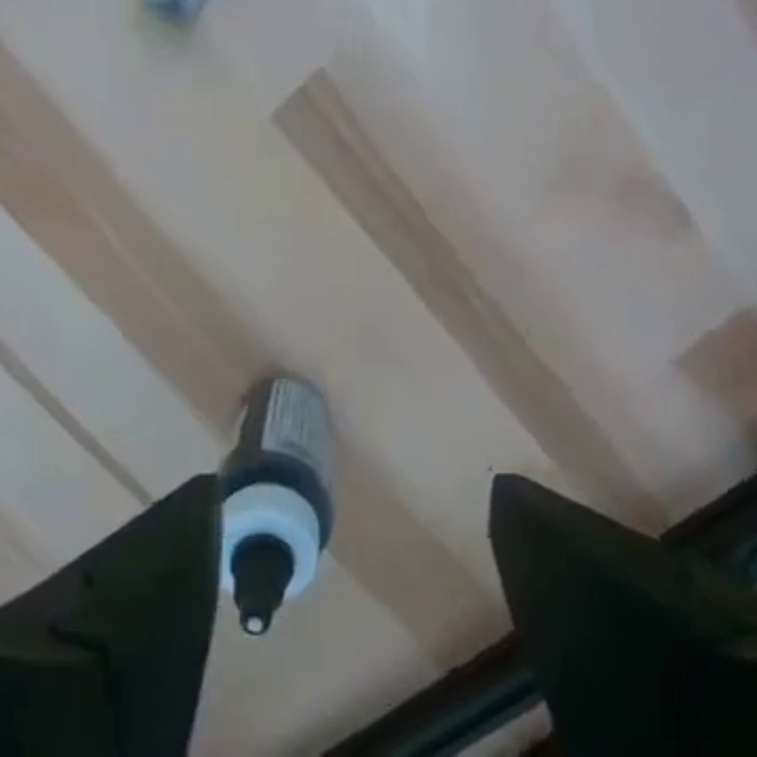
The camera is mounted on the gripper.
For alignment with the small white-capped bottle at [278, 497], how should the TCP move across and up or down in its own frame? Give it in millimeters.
14 millimeters left and 32 millimeters down.
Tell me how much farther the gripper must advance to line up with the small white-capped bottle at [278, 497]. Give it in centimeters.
About 5.5 centimeters.
